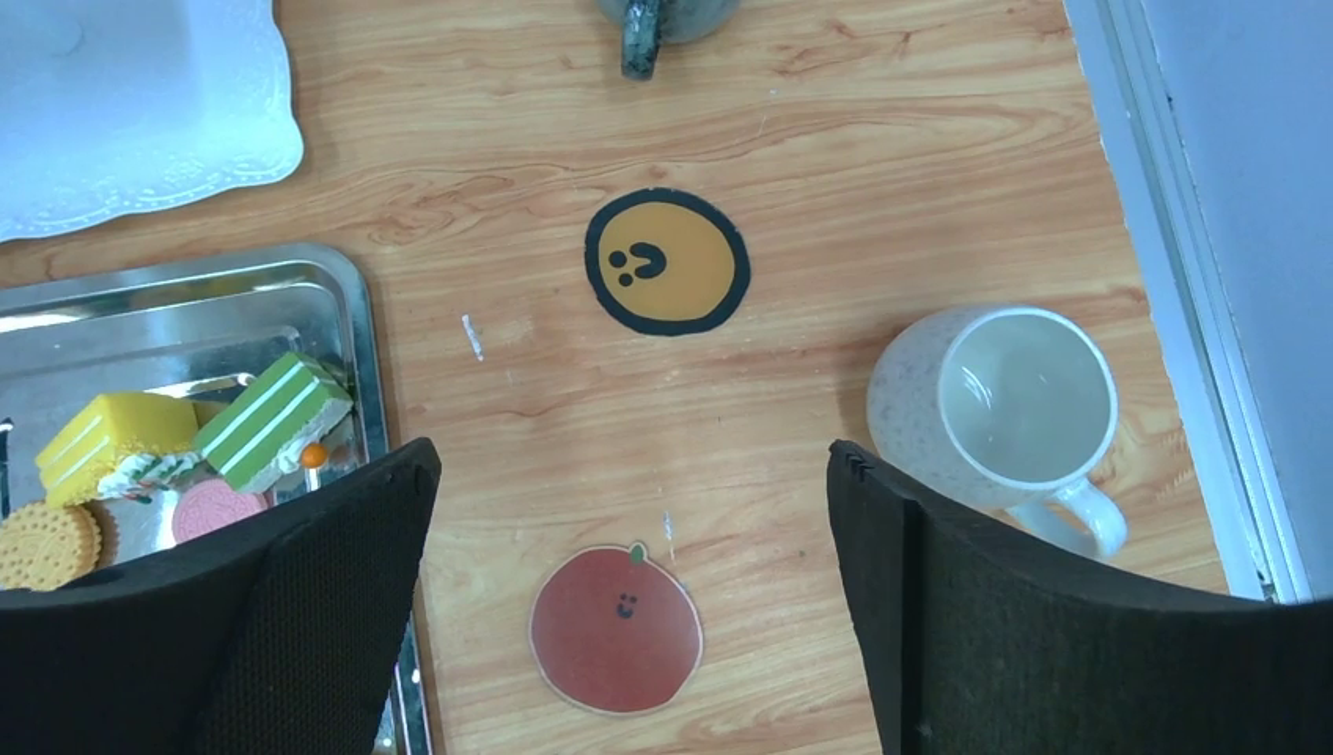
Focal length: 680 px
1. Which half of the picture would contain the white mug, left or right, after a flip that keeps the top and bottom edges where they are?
left
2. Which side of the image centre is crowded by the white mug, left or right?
right
